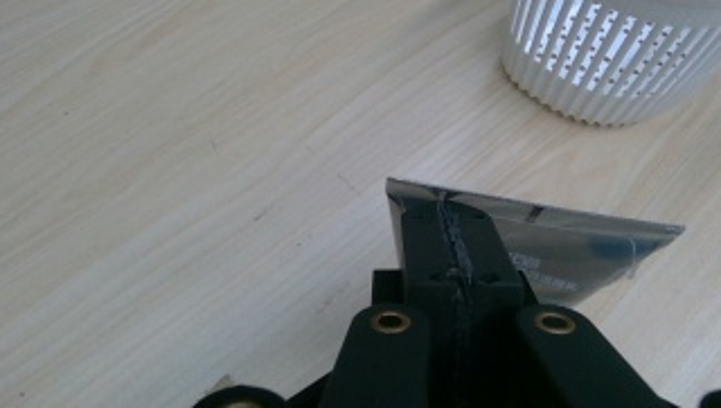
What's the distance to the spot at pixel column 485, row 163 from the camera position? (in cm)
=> 26.8cm.
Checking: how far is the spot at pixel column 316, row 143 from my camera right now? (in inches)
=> 10.9in.
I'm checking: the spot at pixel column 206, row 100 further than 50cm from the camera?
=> No.
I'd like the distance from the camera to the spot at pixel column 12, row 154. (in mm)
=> 278mm.
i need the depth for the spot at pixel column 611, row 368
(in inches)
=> 2.4in.
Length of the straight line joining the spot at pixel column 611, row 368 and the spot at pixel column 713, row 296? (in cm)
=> 22.6cm.
